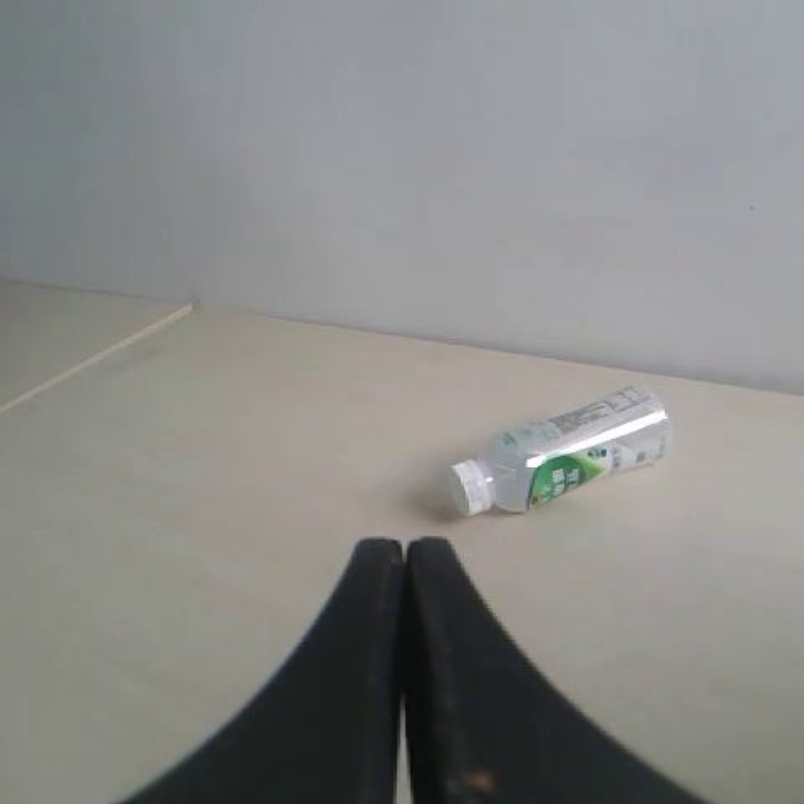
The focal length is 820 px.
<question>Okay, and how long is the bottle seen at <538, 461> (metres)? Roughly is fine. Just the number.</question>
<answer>0.18</answer>
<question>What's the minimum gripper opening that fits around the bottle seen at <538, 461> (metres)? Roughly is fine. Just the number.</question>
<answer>0.05</answer>
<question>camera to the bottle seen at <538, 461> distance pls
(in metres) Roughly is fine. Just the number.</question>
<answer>0.61</answer>
